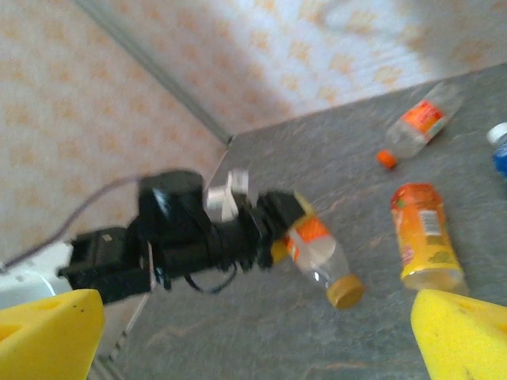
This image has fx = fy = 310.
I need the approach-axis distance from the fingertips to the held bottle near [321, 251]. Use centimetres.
It's 23.0 cm.
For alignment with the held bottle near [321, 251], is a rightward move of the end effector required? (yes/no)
yes
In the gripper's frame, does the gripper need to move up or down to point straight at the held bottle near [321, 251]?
It's down.
